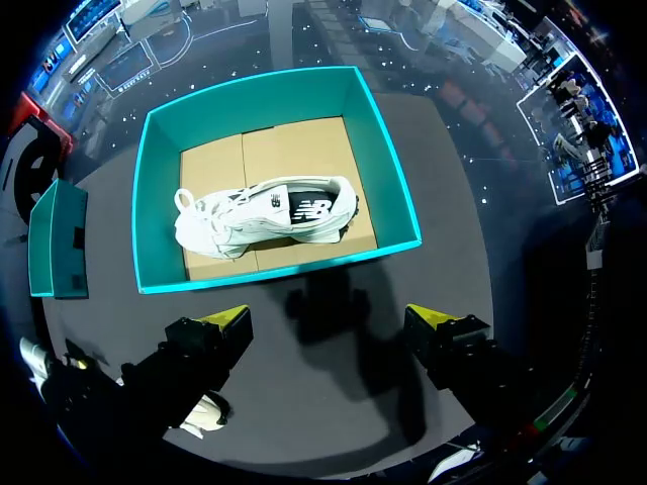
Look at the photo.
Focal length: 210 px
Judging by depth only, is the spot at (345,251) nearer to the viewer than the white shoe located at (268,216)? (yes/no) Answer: no
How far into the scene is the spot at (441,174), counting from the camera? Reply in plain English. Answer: The depth is 423 mm.
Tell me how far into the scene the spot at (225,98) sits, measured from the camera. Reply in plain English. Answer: Looks like 276 mm.
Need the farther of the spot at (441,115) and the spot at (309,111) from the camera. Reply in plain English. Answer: The spot at (441,115).
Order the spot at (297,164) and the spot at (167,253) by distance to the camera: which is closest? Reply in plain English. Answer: Closer: the spot at (167,253)
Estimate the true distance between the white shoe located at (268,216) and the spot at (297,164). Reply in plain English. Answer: My estimate is 162 mm.
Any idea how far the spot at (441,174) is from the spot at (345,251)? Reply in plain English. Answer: About 285 mm, straight-line.
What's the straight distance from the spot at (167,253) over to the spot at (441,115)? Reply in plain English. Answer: It comes to 698 mm.
